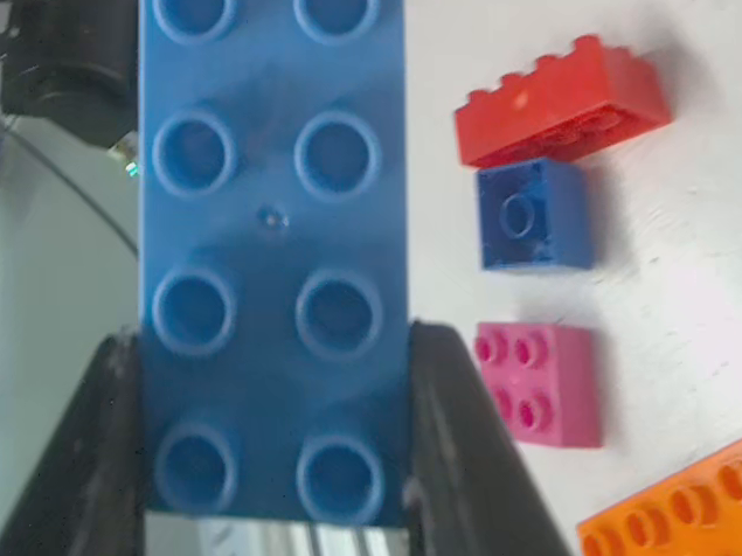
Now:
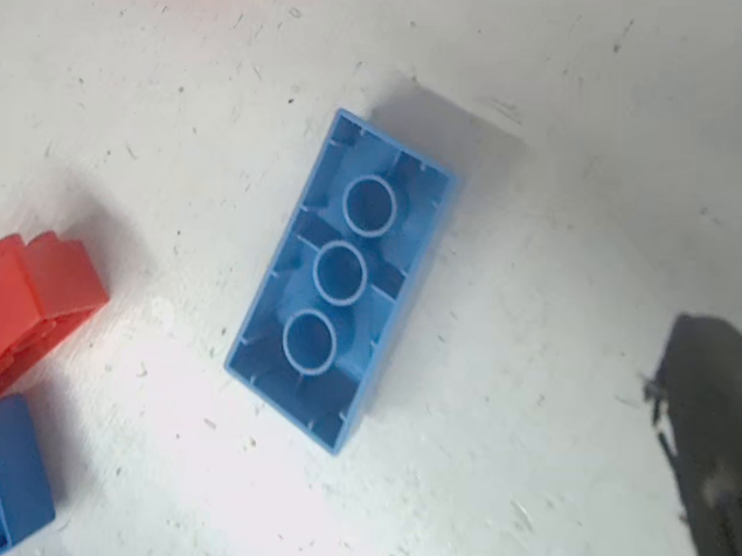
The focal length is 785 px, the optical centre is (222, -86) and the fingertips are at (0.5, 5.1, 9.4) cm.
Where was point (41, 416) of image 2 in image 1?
[595, 192]
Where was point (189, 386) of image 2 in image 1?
[736, 214]
